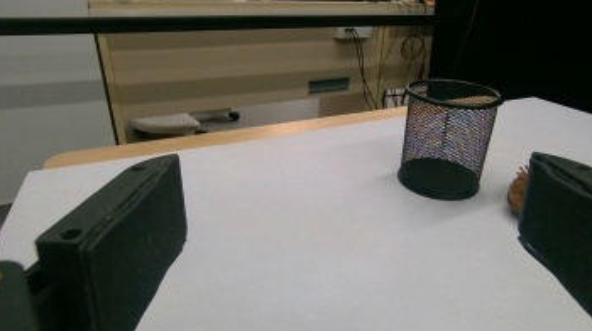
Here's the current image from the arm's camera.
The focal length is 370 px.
Query: Estimate the cup seen at x=447, y=139's real width, not how big it looks in the image. Report lengths in millimetres. Roughly is fine.
Result: About 77 mm
Query: What length does the cup seen at x=447, y=139 have (millimetres)? Roughly is fine.
Result: About 126 mm
